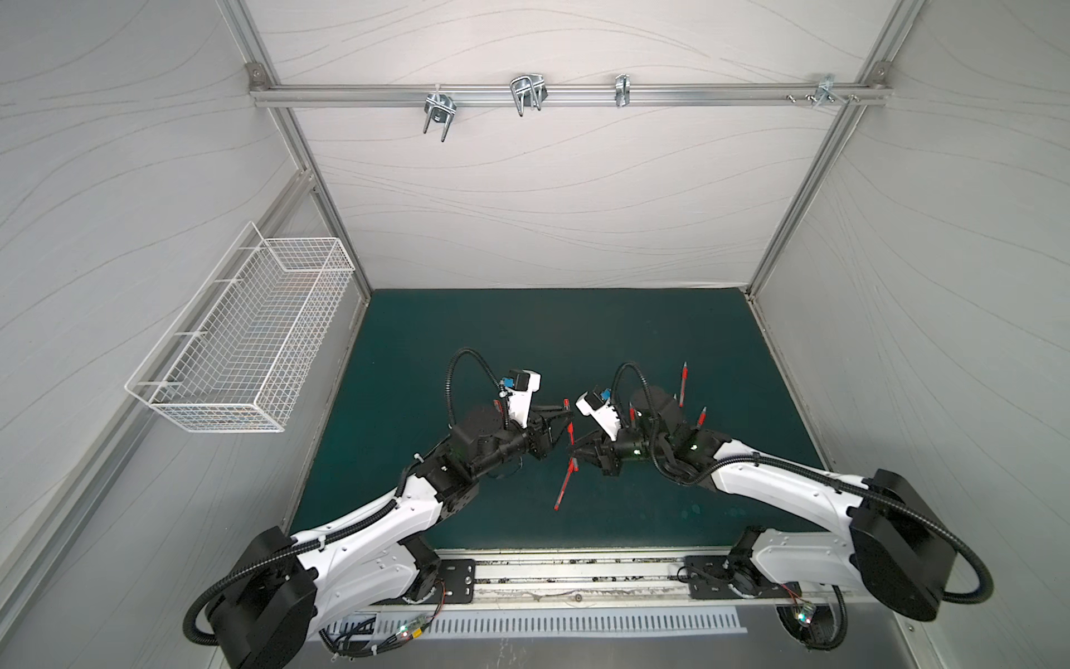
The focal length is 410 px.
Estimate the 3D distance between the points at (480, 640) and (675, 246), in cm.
101.9
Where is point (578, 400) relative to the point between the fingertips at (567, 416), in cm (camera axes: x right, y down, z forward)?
1.8, -3.4, -2.3
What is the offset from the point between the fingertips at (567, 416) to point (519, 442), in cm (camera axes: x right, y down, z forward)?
-8.3, 2.6, -8.2
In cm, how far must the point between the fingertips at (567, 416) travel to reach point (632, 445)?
12.9
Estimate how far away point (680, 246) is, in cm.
116.8
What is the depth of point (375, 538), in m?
0.487
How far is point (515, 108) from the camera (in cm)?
70.6
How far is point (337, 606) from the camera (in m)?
0.499
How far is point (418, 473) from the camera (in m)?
0.593
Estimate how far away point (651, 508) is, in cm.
83.6
